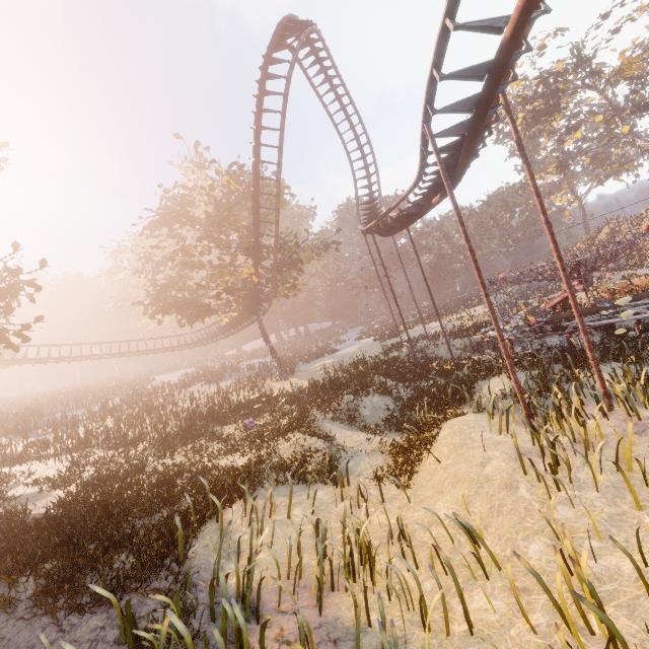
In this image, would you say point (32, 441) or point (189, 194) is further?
point (189, 194)

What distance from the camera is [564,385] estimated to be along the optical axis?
12.4 meters

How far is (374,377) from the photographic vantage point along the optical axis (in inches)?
738

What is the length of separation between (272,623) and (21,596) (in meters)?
5.57

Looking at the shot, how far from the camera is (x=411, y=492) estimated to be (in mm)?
9102

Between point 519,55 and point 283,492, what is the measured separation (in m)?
12.9

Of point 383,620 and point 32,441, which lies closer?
point 383,620

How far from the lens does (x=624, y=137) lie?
5409cm

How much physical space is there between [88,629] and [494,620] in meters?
6.45

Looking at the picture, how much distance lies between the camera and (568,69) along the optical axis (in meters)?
34.4

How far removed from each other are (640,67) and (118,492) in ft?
189

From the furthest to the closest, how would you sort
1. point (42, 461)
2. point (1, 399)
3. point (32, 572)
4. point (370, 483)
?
point (1, 399) → point (42, 461) → point (370, 483) → point (32, 572)

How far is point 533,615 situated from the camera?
177 inches

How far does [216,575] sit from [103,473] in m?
10.1

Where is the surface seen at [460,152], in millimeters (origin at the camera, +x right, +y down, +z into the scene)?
(4554, -5740, 10836)

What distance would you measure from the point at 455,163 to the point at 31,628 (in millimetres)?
15264

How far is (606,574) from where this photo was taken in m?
4.52

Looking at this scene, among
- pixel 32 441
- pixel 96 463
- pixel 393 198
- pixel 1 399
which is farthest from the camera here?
pixel 393 198

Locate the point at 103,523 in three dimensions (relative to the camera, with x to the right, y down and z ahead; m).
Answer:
(-6.15, 5.56, 9.05)

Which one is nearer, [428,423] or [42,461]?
[428,423]

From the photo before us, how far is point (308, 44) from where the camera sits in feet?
72.6

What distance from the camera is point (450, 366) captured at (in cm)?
2036

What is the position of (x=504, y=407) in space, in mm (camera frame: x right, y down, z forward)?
(6656, 3056, 12000)
